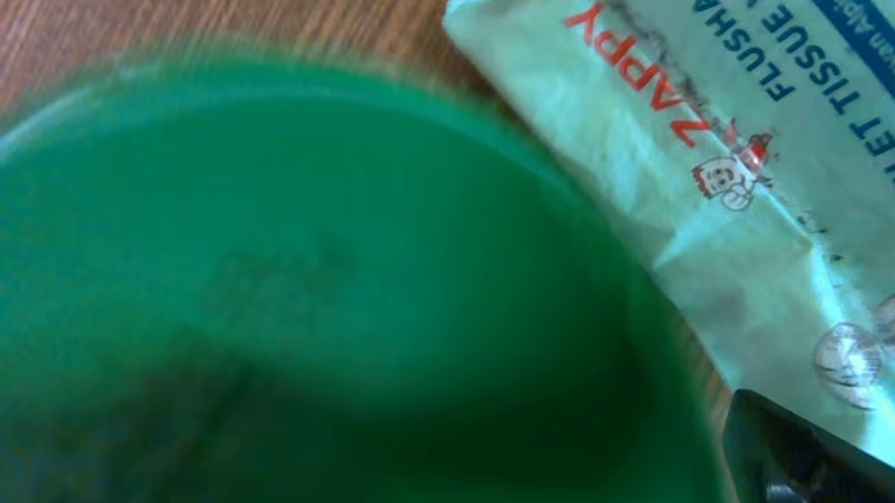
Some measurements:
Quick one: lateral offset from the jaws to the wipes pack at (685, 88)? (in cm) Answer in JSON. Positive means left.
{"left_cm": -4.0}
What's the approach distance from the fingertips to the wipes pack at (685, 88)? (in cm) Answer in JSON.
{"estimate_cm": 3.1}
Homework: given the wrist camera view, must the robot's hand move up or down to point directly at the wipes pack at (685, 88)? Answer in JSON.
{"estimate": "up"}
